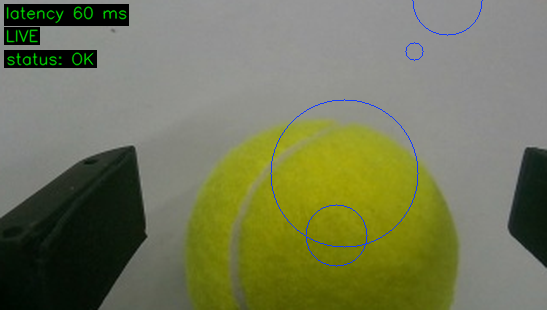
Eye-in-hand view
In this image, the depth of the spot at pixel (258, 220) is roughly 6.9 centimeters.
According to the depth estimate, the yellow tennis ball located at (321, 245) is 6.5 centimeters from the camera.
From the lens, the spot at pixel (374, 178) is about 7.1 centimeters away.
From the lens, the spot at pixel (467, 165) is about 16.0 centimeters away.
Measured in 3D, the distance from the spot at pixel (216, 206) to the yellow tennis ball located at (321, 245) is 2.4 centimeters.
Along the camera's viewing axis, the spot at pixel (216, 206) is 7.7 centimeters out.
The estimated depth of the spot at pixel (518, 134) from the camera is 17.4 centimeters.
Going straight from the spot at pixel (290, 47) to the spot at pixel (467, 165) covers 9.4 centimeters.
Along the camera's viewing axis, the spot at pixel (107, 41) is 14.6 centimeters out.
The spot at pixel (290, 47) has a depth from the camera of 16.4 centimeters.
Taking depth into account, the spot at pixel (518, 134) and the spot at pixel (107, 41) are 18.8 centimeters apart.
